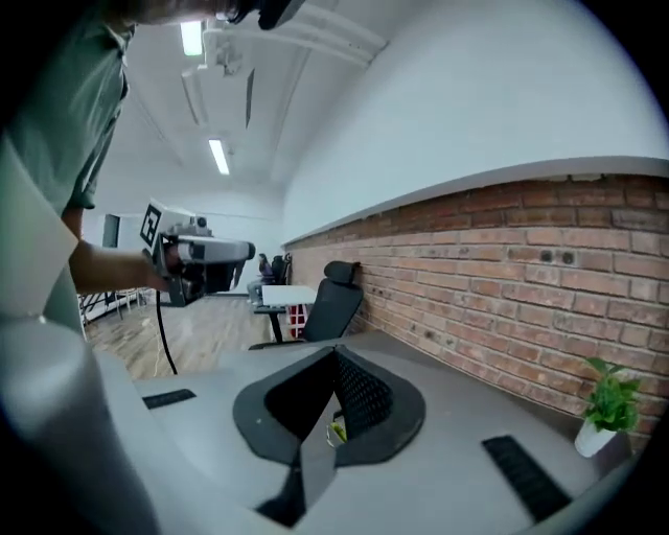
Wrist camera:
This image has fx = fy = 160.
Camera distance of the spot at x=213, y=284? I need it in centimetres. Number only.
21.4
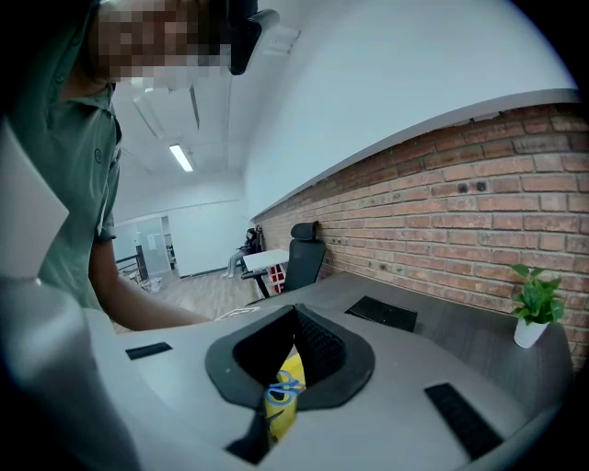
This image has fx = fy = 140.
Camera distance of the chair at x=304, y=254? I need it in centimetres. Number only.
112.4
